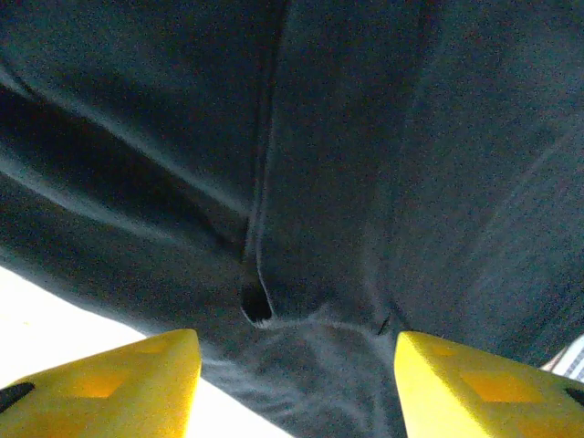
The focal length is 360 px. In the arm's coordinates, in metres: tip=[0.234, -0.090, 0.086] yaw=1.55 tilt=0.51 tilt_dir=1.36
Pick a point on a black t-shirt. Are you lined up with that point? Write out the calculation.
Black t-shirt: pixel (351, 173)
Where the gripper would land: (216, 223)
Error right in the image ≈ 0.063 m
Error up in the image ≈ 0.009 m
Image right, in the arm's axes = (cos(yaw), sin(yaw)) = (cos(1.55), sin(1.55)) = (0.021, 1.000)
Image up, in the arm's axes = (-sin(yaw), cos(yaw)) = (-1.000, 0.021)
Move = error right × image right + error up × image up = 0.063 × (0.021, 1.000) + 0.009 × (-1.000, 0.021) = (-0.008, 0.063) m
Goal = tip + move = (0.234, -0.090) + (-0.008, 0.063) = (0.226, -0.027) m
Length of the move = √((-0.008)² + 0.063²) = 0.064 m
Lined up (within 0.02 m)? 0.064 ≥ 0.02, so no
